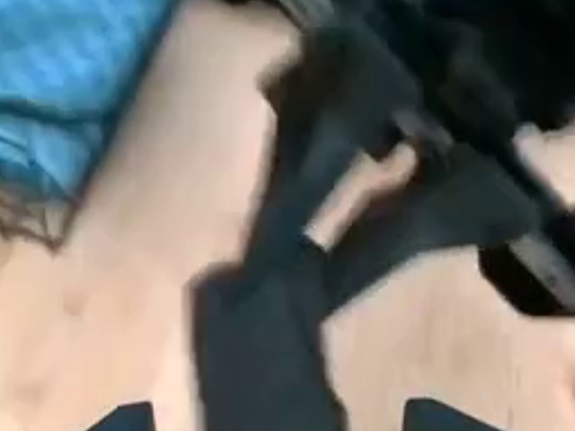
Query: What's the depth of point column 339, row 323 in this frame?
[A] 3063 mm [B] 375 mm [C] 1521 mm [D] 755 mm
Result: B
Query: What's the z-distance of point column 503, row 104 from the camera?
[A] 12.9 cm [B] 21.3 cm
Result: B
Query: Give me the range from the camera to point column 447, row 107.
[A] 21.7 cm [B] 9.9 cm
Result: A
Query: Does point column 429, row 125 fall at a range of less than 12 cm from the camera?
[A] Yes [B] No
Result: B
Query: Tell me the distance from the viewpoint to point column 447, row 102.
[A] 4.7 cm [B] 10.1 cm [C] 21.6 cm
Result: C
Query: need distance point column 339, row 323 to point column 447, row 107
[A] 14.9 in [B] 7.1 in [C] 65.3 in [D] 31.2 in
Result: B
